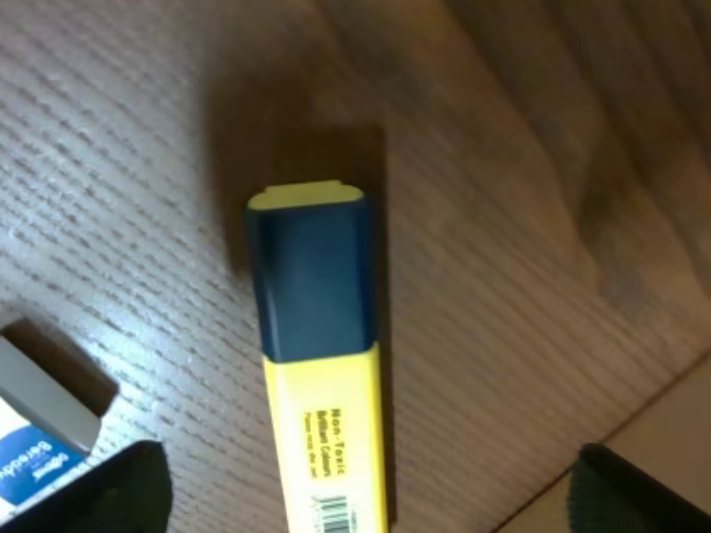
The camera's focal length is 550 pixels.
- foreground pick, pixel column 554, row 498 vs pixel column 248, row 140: Pixel column 248, row 140
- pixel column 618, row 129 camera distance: 12.0cm
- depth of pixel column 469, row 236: 12.5cm
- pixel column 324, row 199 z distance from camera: 10.3cm
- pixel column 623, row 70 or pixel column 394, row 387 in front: Pixel column 623, row 70
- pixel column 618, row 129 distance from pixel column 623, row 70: 1.2cm
